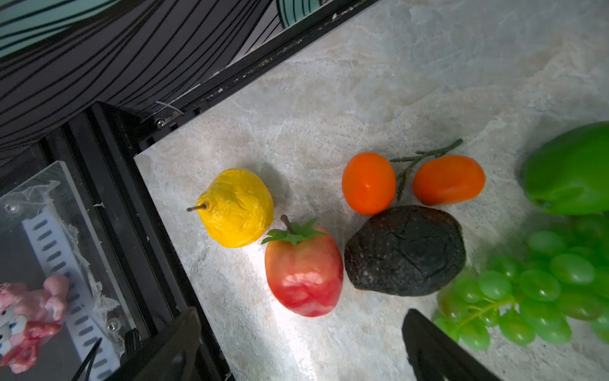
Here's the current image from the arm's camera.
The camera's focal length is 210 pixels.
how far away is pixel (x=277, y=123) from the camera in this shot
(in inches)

About 7.5 in.

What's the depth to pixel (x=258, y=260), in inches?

About 7.7 in.

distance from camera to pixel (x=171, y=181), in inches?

About 8.0 in.

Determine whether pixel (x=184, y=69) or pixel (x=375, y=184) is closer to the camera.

Pixel (x=375, y=184).

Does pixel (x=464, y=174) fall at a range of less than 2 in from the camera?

No.

